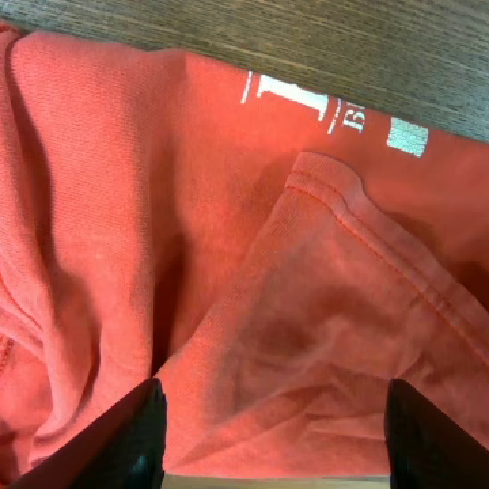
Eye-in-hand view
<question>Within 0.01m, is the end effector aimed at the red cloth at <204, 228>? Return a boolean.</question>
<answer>False</answer>
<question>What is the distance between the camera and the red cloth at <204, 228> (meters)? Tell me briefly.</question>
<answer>Looks like 0.150m.</answer>
